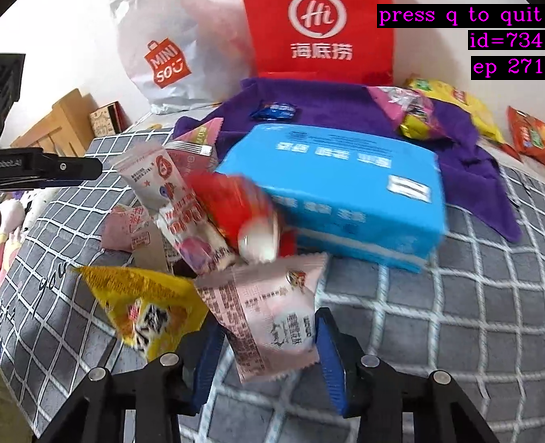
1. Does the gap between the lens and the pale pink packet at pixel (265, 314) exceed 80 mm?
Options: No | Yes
Yes
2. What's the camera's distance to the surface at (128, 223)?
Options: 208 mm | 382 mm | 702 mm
208 mm
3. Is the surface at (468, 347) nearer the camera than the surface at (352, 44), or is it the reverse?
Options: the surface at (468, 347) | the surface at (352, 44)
the surface at (468, 347)
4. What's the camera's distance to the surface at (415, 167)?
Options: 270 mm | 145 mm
145 mm
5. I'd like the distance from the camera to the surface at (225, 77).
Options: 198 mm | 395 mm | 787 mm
395 mm
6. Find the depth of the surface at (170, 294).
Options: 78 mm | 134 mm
134 mm
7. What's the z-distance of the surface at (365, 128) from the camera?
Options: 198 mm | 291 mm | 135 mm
291 mm
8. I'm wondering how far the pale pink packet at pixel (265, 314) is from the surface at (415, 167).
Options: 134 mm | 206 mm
134 mm
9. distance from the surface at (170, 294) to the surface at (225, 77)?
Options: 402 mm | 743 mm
402 mm
